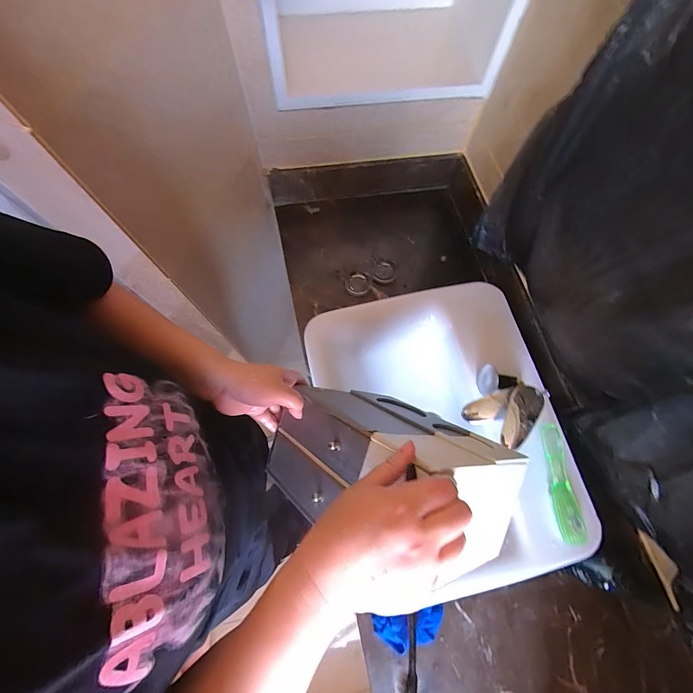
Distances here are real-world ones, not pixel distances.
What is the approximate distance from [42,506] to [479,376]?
2.021ft

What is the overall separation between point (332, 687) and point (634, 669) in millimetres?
966

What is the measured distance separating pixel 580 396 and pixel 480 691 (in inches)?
21.56

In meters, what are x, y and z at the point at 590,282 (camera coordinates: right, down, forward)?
(0.379, -0.099, 0.508)

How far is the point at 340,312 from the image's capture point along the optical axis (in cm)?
68.6

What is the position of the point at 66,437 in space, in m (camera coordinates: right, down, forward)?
(-0.160, 0.052, 0.187)

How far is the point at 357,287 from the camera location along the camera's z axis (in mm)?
790

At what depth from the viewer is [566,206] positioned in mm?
523

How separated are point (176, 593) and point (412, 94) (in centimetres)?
86.0

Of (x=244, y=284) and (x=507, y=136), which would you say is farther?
(x=244, y=284)

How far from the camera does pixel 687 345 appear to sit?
0.38 meters

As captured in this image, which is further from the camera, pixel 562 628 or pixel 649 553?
pixel 562 628

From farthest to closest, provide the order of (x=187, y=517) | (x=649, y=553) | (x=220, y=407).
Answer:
(x=649, y=553) > (x=220, y=407) > (x=187, y=517)

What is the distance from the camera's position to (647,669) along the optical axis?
0.60 metres

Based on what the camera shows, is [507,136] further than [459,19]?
No

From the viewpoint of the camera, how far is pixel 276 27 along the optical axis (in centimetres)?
71.4

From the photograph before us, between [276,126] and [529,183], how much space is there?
50.5 centimetres

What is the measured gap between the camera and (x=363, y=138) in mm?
740

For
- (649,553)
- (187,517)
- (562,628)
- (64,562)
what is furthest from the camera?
(562,628)

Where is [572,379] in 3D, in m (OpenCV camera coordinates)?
(0.419, 0.060, 0.607)

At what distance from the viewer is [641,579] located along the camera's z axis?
569 mm

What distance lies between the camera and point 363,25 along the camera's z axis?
2.413ft

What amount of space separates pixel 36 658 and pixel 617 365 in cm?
65.3
